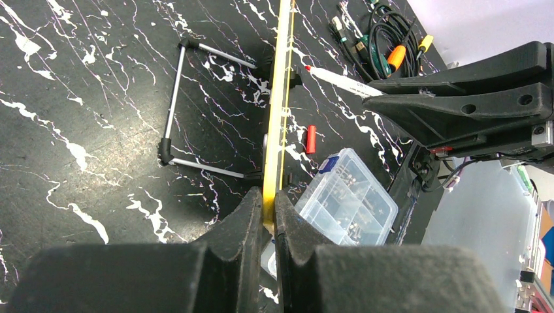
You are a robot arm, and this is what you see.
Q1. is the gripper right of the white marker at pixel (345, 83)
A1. No.

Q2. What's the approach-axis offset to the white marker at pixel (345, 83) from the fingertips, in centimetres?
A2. 12.4 centimetres.

